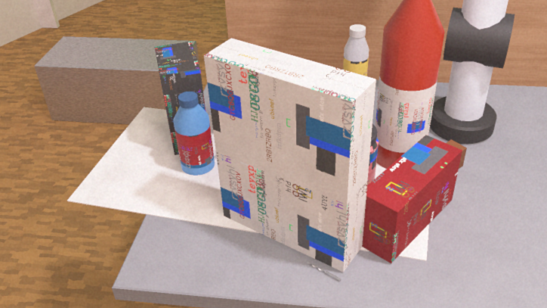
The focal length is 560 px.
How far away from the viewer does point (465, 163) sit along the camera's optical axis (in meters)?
0.943

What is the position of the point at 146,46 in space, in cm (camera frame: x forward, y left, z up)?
(243.3, 55.0, 46.4)

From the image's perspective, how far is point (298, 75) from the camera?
0.646m

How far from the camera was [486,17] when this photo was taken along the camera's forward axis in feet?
2.850

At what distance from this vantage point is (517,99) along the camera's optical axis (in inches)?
43.11

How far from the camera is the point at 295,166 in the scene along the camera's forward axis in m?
0.706

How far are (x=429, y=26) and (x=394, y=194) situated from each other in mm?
245

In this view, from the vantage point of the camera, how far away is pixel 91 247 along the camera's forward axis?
187.9cm

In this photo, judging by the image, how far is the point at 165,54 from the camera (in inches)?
37.28

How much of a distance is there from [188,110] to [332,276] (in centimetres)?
34.0

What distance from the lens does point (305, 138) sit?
26.33 inches

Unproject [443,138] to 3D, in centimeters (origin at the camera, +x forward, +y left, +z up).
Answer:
(100.0, -30.4, 2.7)

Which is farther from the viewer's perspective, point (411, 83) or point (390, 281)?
point (411, 83)

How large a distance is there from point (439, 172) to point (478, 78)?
0.801ft

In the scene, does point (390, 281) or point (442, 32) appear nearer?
point (390, 281)

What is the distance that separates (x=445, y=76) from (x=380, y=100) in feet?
1.892

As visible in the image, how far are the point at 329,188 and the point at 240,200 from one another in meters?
0.172

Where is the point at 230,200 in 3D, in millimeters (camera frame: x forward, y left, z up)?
(828, 63, -69)

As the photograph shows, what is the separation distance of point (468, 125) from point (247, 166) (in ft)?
1.421

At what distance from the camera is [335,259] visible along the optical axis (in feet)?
2.493
